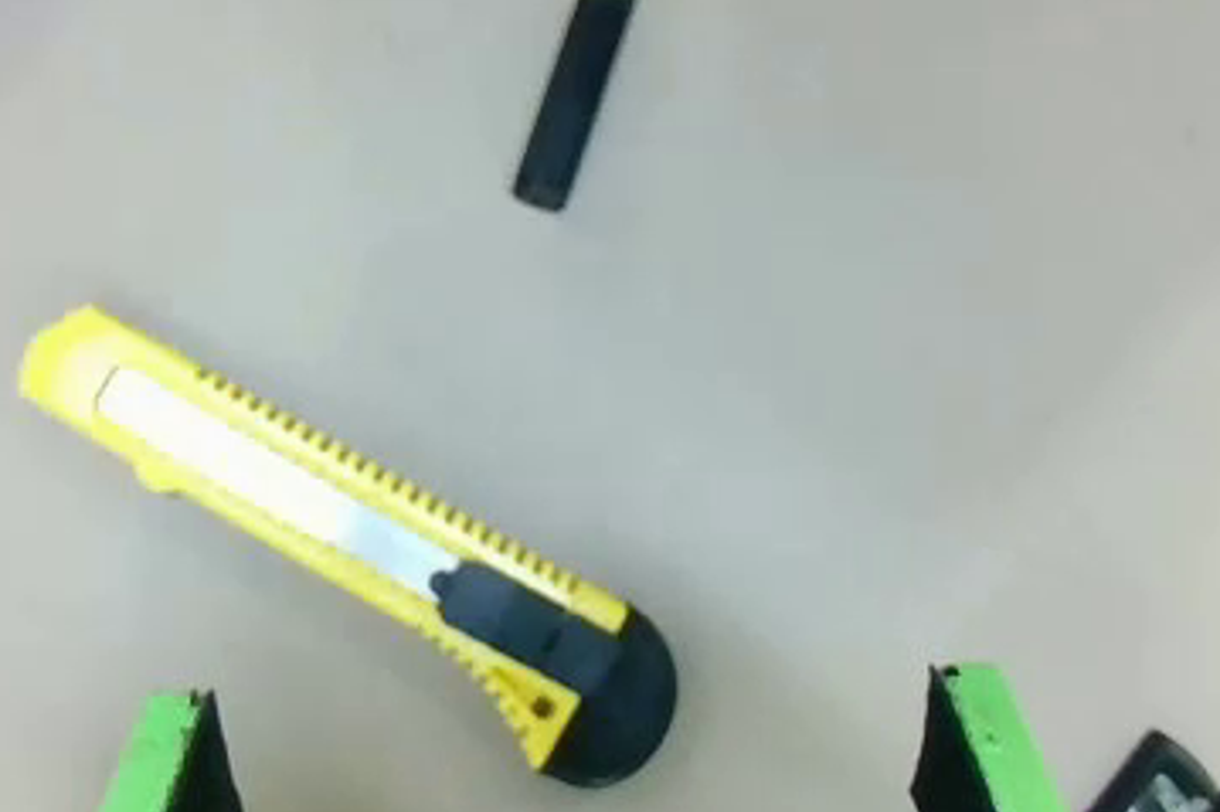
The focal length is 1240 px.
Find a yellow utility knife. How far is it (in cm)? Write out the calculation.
Position in the image: (572, 667)
Endpoints: (71, 313), (658, 743)
Size in pixels = √((658 - 71)² + (743 - 313)²) = 728 px
True size ≈ 14.5 cm
Depth = focal length × true size / size in pixels = 1240 × 14.5 / 728 = 24.7 cm
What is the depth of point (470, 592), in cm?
23.4
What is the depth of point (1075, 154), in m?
0.272
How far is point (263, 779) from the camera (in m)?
0.238
